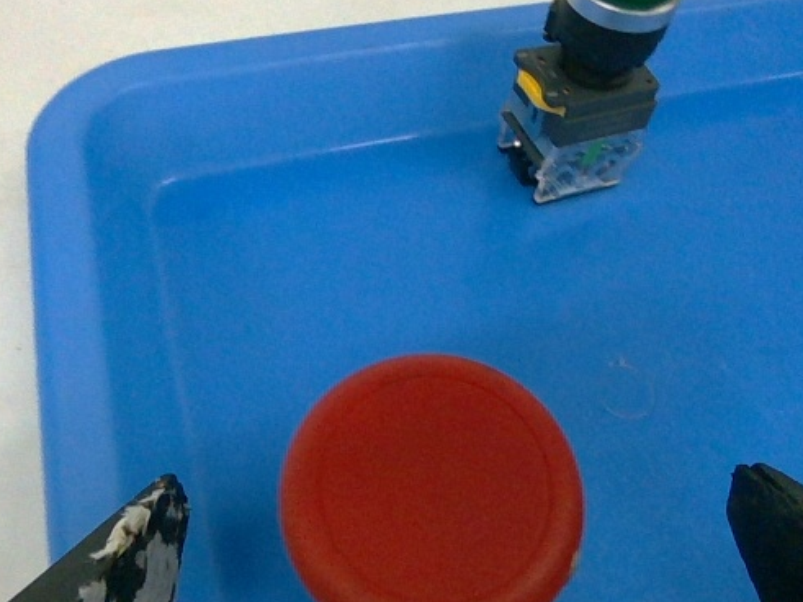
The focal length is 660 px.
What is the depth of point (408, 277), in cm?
19.1
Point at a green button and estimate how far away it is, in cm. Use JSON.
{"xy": [604, 76], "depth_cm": 17.7}
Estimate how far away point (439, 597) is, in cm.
7.5
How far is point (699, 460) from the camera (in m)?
0.169
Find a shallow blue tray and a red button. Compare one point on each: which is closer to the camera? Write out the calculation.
Shallow blue tray: at (58, 265), depth: about 14.7 cm
Red button: at (434, 504), depth: about 8.0 cm
Compare the depths: 8.0 < 14.7
Closer to the camera: red button
